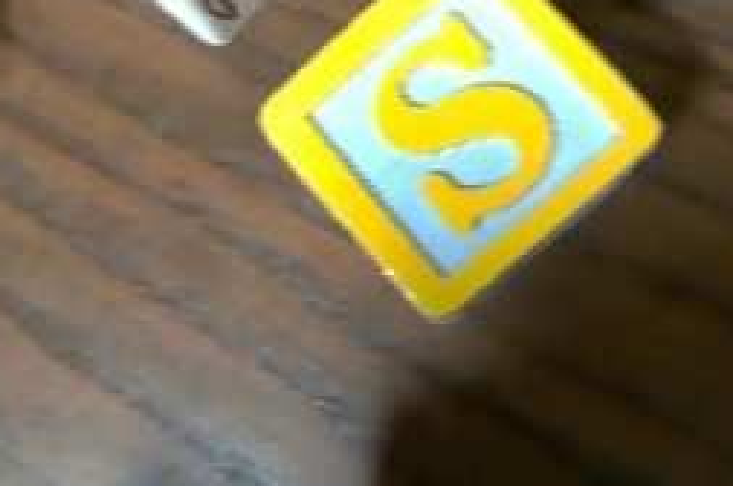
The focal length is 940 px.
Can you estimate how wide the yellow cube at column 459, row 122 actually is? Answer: 3 centimeters
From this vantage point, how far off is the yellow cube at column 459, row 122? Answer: 10 centimeters
